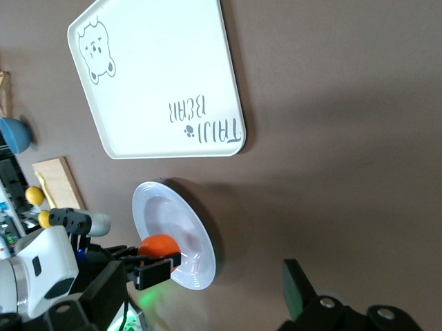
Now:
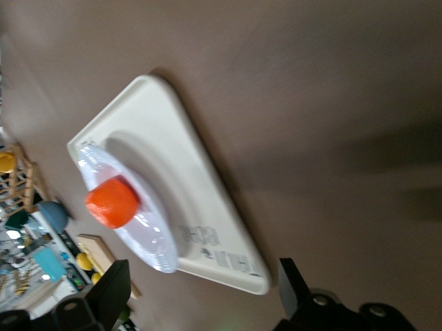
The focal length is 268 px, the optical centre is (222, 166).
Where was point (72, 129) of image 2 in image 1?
[76, 13]
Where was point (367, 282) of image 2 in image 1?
[330, 114]
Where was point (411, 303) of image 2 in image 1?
[359, 123]
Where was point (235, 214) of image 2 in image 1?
[231, 69]
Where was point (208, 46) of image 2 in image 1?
out of view
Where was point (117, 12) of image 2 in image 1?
out of view
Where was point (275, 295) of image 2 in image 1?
[245, 162]
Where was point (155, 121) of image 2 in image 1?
out of view
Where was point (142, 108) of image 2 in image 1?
out of view
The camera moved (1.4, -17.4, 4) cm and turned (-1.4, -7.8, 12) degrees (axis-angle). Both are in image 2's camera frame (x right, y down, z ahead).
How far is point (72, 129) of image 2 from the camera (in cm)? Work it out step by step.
Match in image 1: (76, 13)
Lens distortion: small
Without the rotation = (76, 13) rotated by (1.4, 7.8, -12) degrees = (92, 43)
Disparity in y = 43 - 129 = -86 px
Pixels from centre = 43 - 166 = -123 px
Depth = (focal length * move down - pixels from centre * move ahead) / disparity = (268 * (-17.4) - (-123) * 4) / (-86) = (-4663.2 - (-492)) / (-86) = -4171.2 / (-86) = 48.5 cm
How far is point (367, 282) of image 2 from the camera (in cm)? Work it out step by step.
Match in image 1: (330, 114)
Lens distortion: small
Without the rotation = (330, 114) rotated by (1.4, 7.8, -12) degrees = (360, 77)
Disparity in y = 77 - 282 = -205 px
Pixels from centre = 77 - 166 = -89 px
Depth = (focal length * move down - pixels from centre * move ahead) / disparity = (268 * (-17.4) - (-89) * 4) / (-205) = (-4663.2 - (-356)) / (-205) = -4307.2 / (-205) = 21.0 cm
